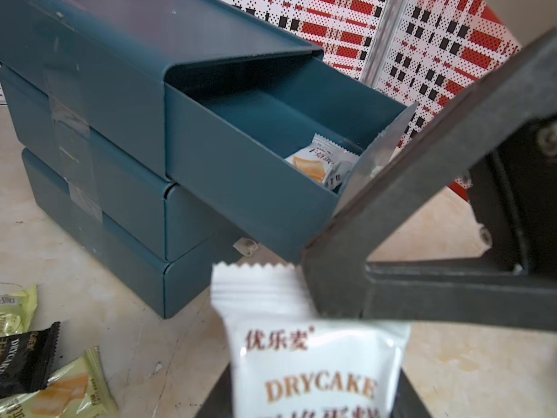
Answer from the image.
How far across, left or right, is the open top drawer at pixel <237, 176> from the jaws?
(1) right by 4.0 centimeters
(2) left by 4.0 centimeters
(2) left by 4.0 centimeters
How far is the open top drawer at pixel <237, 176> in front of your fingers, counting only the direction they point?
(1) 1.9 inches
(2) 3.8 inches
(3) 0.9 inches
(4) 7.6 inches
(2) 3.8 inches
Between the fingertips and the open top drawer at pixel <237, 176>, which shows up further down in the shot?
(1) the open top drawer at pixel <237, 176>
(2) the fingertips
(2) the fingertips
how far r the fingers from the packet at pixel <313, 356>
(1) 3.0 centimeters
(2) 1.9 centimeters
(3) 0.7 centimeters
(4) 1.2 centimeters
(1) 3.0 centimeters
